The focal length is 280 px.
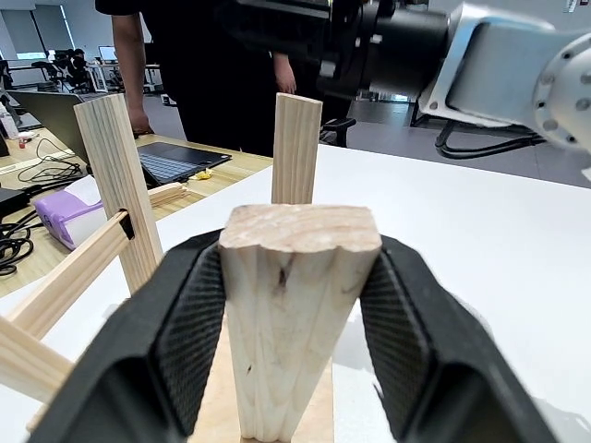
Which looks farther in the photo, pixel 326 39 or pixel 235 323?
pixel 326 39

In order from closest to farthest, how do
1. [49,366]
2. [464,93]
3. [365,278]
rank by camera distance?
[365,278] < [49,366] < [464,93]

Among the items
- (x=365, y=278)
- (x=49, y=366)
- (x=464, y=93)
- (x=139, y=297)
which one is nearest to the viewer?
(x=139, y=297)

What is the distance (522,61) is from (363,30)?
89 millimetres

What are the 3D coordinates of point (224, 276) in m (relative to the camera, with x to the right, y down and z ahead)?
(-0.020, 0.014, 0.081)

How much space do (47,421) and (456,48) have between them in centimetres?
21.9

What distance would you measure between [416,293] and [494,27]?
174 mm

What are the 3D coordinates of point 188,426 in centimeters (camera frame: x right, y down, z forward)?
(-2.5, 4.6, 6.5)

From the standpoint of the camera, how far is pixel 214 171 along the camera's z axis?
0.782 m

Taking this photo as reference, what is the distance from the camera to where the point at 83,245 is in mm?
161

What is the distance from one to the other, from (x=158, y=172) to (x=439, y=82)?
2.376ft

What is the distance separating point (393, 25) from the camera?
0.167 meters

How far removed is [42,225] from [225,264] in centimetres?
66.3

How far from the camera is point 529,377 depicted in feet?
0.896

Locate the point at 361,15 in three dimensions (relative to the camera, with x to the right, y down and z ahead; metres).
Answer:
(0.040, -0.127, 0.166)

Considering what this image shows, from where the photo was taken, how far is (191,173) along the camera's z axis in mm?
740

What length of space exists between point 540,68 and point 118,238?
26.4cm

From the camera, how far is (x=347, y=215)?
8.7 centimetres

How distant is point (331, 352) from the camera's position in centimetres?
10.4

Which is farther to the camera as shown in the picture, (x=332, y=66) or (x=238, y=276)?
(x=332, y=66)

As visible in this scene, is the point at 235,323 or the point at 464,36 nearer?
the point at 235,323

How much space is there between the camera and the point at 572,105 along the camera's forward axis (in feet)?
0.467

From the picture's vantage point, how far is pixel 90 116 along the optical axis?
6.44 inches
